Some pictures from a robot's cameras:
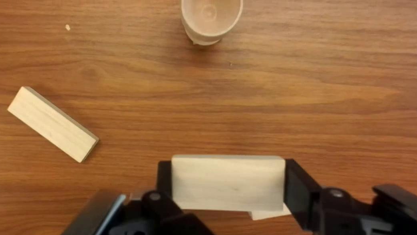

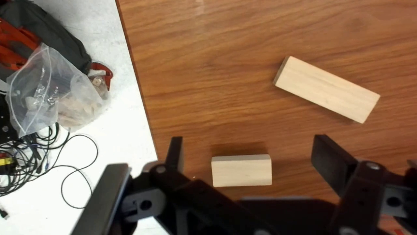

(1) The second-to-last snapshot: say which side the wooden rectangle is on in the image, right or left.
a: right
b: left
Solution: b
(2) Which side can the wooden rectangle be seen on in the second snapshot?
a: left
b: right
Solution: b
